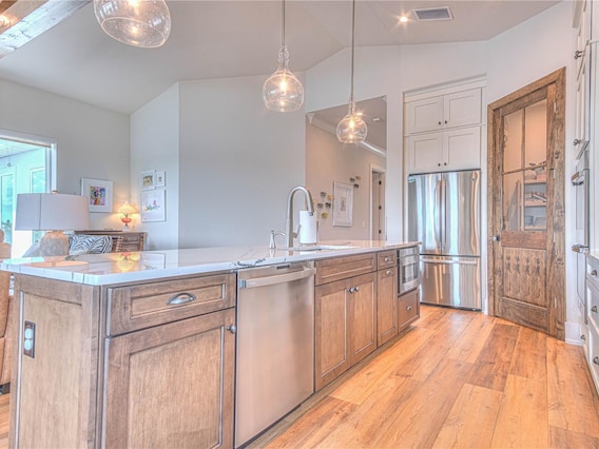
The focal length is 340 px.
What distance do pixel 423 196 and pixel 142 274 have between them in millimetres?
3873

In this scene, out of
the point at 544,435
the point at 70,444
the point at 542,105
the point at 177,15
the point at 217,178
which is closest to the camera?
the point at 70,444

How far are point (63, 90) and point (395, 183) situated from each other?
514 cm

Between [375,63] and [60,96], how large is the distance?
4.81 meters

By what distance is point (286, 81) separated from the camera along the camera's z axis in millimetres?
2615

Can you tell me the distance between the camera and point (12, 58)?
14.8 ft

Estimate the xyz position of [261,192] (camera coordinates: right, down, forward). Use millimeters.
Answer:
(-589, -497, 5346)

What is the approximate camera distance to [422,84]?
4.32 m

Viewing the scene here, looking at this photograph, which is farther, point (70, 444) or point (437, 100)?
point (437, 100)

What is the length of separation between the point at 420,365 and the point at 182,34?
4.51m

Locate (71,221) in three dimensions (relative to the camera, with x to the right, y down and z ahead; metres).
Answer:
(-1.77, -0.02, 2.75)

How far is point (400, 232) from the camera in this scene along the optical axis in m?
4.51

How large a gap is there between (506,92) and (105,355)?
4.18m

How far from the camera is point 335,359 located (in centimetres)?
213

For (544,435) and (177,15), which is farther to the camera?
(177,15)

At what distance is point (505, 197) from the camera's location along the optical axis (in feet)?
12.0

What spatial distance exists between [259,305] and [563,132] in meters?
3.10

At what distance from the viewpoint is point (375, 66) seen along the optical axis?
15.3 ft

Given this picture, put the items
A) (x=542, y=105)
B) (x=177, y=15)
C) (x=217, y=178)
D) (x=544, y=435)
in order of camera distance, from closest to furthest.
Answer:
(x=544, y=435), (x=542, y=105), (x=177, y=15), (x=217, y=178)

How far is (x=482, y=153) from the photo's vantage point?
3934 mm

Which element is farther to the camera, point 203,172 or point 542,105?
point 203,172

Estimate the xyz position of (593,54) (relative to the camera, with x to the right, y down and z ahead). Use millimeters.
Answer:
(1940, -1125, 2206)

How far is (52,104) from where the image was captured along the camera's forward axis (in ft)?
17.7
